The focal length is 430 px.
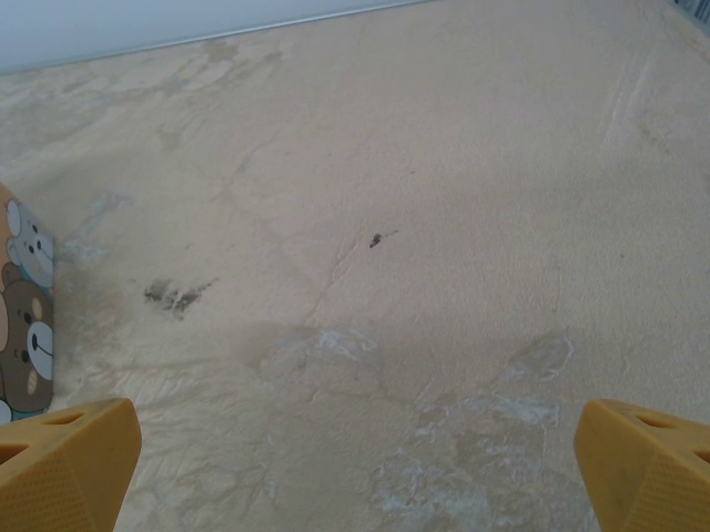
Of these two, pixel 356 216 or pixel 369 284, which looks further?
pixel 356 216

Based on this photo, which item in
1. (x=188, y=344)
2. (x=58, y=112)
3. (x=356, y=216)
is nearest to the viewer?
(x=188, y=344)

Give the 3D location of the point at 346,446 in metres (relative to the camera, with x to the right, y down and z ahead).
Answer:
(-0.004, 0.064, 0.152)

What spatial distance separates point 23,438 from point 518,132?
247 millimetres

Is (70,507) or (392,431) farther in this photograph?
(392,431)

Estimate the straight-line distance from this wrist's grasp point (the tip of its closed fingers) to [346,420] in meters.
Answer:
0.07

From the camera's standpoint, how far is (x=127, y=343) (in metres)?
0.19

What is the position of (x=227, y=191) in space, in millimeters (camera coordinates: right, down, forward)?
(-73, -41, 244)

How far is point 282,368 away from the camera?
0.17 m

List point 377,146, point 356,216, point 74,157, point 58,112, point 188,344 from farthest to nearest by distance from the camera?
1. point 58,112
2. point 74,157
3. point 377,146
4. point 356,216
5. point 188,344

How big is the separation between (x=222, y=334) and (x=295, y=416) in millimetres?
51

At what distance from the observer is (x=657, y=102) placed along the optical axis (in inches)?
9.57

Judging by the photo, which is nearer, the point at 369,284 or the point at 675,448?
the point at 675,448

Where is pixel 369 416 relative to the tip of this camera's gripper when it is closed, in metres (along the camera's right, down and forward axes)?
(0.004, 0.019, 0.063)

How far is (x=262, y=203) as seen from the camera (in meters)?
0.23

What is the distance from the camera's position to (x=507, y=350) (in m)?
0.17

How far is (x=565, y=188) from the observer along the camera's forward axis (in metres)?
0.21

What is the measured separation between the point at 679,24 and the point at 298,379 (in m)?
0.34

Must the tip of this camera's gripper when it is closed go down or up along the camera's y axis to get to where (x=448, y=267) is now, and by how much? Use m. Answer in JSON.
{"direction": "up", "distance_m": 0.034}

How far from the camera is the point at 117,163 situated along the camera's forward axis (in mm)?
276

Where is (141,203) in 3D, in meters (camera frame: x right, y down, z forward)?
(-0.124, -0.035, 0.248)

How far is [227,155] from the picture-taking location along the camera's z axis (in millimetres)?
264

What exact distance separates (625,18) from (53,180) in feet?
1.32

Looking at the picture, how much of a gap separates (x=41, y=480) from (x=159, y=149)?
0.25 metres

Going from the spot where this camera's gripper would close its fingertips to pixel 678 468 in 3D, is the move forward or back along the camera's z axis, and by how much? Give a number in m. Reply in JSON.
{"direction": "back", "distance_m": 0.027}

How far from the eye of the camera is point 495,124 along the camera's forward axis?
249 millimetres

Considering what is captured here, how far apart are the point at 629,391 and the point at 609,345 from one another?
18 mm
